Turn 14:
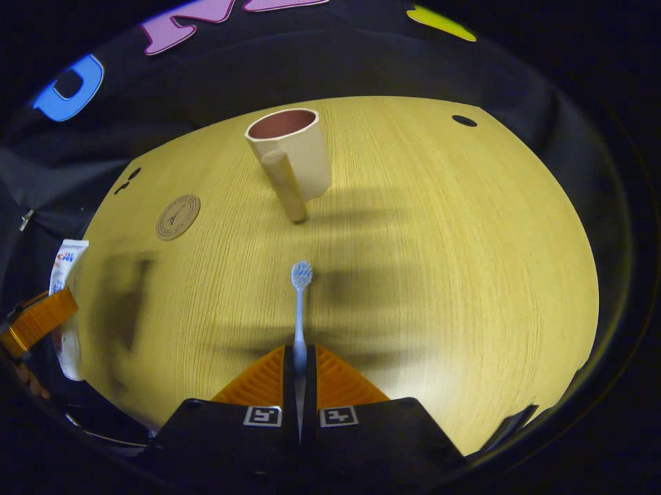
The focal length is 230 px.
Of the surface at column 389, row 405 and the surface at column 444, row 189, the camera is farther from the surface at column 444, row 189.
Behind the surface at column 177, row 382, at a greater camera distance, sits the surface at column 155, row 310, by 5 cm.
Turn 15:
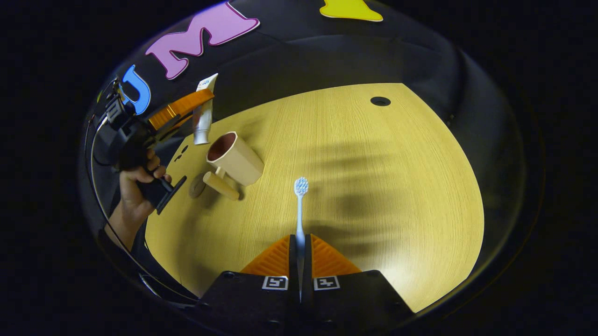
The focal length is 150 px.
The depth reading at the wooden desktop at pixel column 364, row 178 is 23 cm.
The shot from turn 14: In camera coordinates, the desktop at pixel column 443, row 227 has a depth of 21 cm.
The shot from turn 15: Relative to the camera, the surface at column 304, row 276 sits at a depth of 7 cm.
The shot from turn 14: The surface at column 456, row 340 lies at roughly 16 cm from the camera.
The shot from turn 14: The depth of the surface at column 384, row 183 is 25 cm.
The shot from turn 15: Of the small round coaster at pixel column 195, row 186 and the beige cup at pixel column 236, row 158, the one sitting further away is the small round coaster.
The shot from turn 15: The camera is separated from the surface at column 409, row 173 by 20 cm.
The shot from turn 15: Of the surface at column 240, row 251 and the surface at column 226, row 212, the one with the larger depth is the surface at column 226, row 212.
